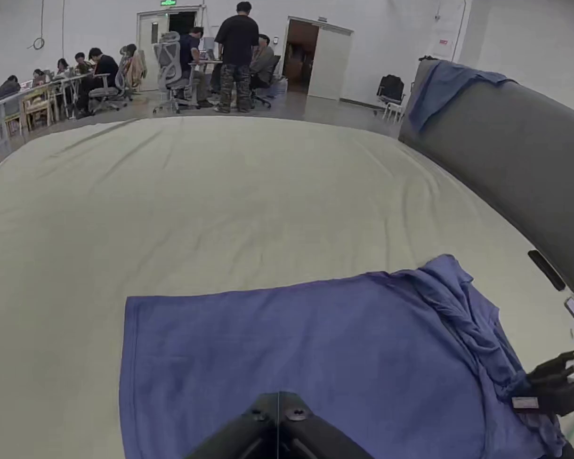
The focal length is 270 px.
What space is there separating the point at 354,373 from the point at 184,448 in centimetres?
20.2

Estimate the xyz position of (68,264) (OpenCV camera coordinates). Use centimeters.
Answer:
(-34.8, 4.1, 33.4)

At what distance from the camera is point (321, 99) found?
260.92 inches

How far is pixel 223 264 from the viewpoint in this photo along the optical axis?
1.276 ft

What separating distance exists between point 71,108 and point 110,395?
5256 mm

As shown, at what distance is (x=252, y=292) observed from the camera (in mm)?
352

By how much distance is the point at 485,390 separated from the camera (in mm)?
251

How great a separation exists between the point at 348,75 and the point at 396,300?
785.0 centimetres

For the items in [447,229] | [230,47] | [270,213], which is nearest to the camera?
[270,213]

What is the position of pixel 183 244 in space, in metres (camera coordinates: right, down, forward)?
(-0.167, 0.021, 0.413)

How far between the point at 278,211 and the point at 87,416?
463 mm

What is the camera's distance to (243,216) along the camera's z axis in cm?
50.5

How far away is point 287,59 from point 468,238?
24.044 ft

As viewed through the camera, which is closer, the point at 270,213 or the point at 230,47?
the point at 270,213

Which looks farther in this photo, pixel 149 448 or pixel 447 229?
pixel 447 229

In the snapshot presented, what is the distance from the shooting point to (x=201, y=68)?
3.700 metres

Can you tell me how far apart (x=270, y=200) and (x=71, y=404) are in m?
0.497

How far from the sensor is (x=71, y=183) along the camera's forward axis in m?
0.548

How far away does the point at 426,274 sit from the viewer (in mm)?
412

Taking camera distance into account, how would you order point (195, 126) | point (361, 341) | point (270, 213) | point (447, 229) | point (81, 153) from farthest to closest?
point (195, 126)
point (81, 153)
point (447, 229)
point (270, 213)
point (361, 341)

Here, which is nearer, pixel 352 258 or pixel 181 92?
pixel 352 258

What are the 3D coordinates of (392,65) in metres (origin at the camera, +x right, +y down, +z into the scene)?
(3.012, -4.857, 6.587)

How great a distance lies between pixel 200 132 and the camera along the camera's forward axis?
93.5cm
